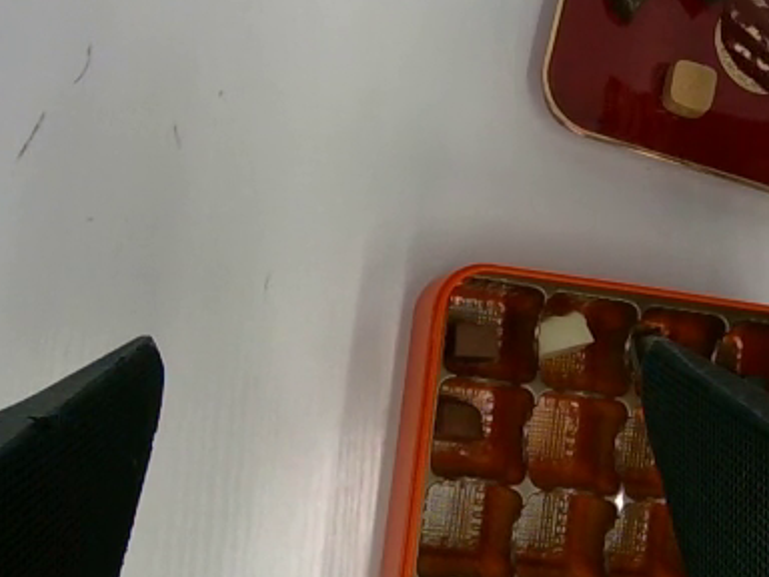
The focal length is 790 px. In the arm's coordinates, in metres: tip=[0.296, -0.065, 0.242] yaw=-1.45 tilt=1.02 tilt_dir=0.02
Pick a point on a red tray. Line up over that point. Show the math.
Red tray: at (605, 67)
Spot straight below the gripper: (328, 372)
Offset right in the picture ~ 0.138 m
Offset up in the picture ~ 0.155 m
Picture right, in the arm's axes = (cos(yaw), sin(yaw)) = (cos(-1.45), sin(-1.45)) = (0.121, -0.993)
Picture up, in the arm's axes = (-sin(yaw), cos(yaw)) = (0.993, 0.121)
Move = offset right * picture right + offset up * picture up = 0.138 * (0.121, -0.993) + 0.155 * (0.993, 0.121) = (0.171, -0.118) m
Target = tip + move = (0.296, -0.065) + (0.171, -0.118) = (0.467, -0.183) m
Distance to move = sqrt(0.171**2 + (-0.118)**2) = 0.208 m
Lined up before moving (within 0.02 m)? 0.208 >= 0.02, so no
